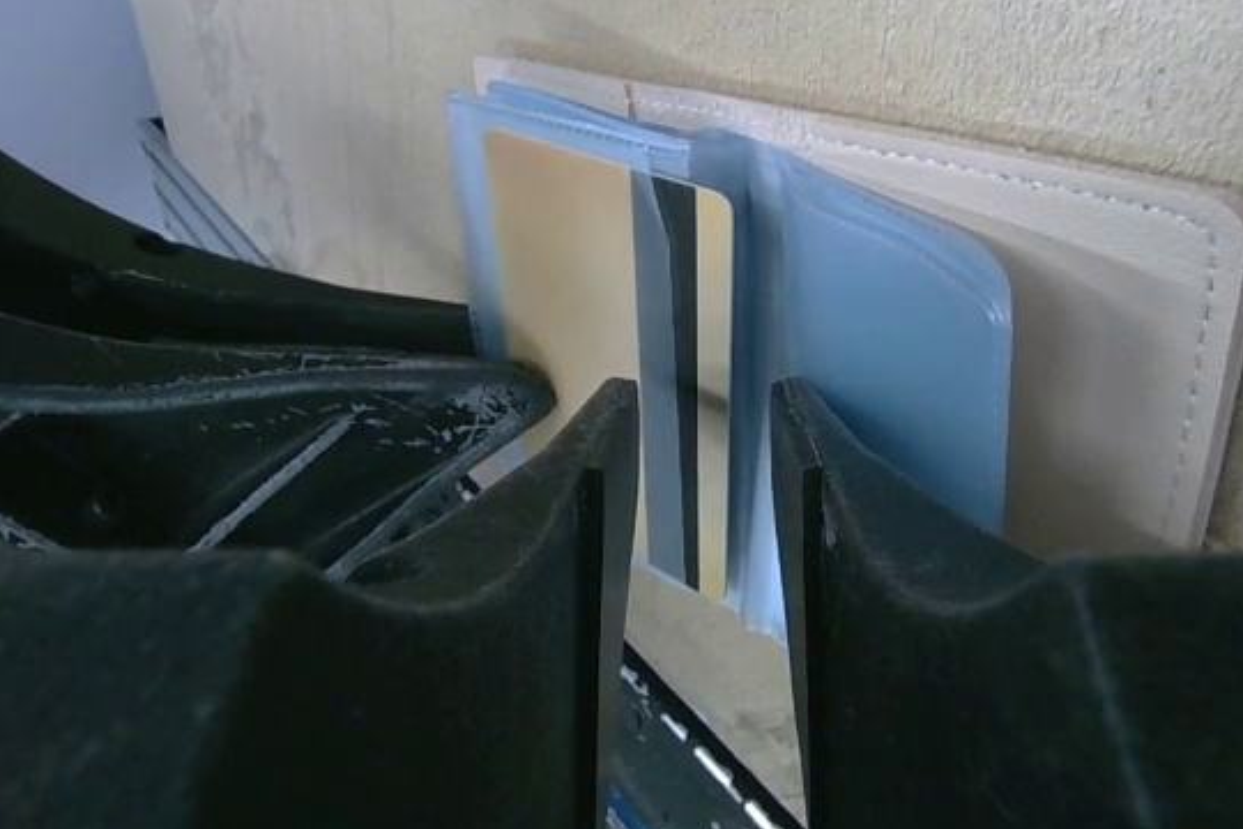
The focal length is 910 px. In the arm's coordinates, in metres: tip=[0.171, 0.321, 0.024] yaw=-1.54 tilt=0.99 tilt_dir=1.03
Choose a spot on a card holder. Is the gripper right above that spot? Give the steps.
Card holder: at (873, 300)
Spot straight below the gripper: (705, 396)
Error right in the image ≈ 0.026 m
Error up in the image ≈ 0.024 m
Image right, in the arm's axes = (cos(yaw), sin(yaw)) = (cos(-1.54), sin(-1.54)) = (0.031, -1.000)
Image up, in the arm's axes = (-sin(yaw), cos(yaw)) = (1.000, 0.031)
Move = error right × image right + error up × image up = 0.026 × (0.031, -1.000) + 0.024 × (1.000, 0.031) = (0.025, -0.025) m
Target = tip + move = (0.171, 0.321) + (0.025, -0.025) = (0.196, 0.296) m
Length of the move = √(0.025² + (-0.025)²) = 0.035 m
Lined up (within 0.02 m)? 0.035 ≥ 0.02, so no
